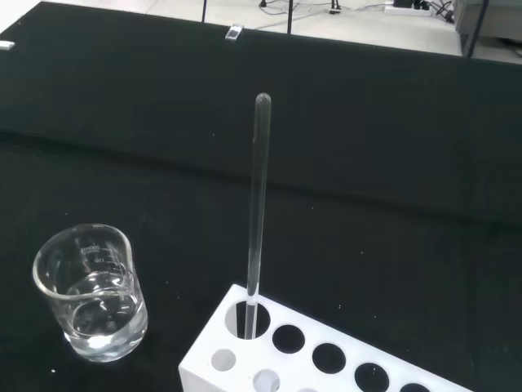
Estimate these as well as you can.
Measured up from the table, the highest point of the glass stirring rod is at 24.5 cm.
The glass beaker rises 9.8 cm from the table.
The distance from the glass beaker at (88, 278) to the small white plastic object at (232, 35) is 50.0 cm.
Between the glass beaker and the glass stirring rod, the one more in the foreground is the glass stirring rod.
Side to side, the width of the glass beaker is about 6.4 cm.
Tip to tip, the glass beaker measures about 11.3 cm.
